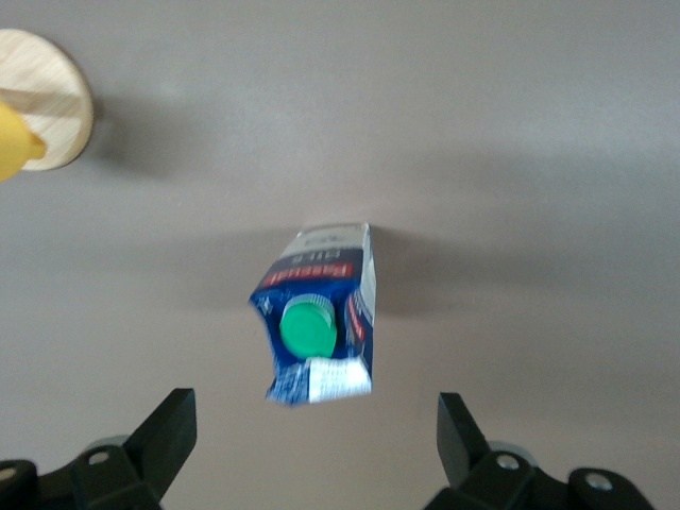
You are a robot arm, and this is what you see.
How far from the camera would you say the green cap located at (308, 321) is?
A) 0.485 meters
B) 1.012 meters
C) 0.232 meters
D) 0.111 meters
C
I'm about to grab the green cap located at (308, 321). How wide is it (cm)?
3.2 centimeters
